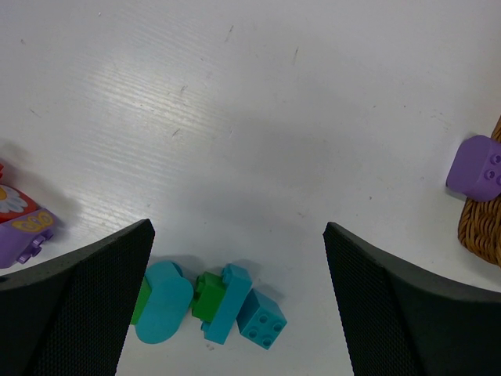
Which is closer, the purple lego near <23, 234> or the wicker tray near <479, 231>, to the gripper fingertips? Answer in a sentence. Between the purple lego near <23, 234> and the wicker tray, my fingertips are closest to the purple lego.
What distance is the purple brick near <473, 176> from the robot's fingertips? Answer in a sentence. The purple brick near <473, 176> is located 275 millimetres from the end effector's fingertips.
